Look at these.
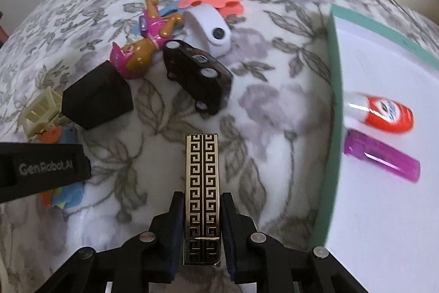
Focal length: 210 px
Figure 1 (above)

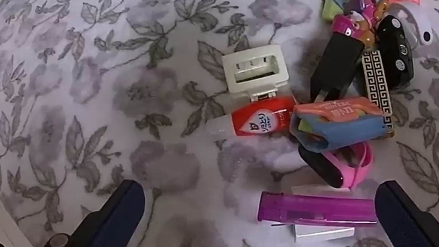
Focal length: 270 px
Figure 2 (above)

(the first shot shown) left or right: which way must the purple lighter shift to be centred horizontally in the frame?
left
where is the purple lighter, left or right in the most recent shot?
right
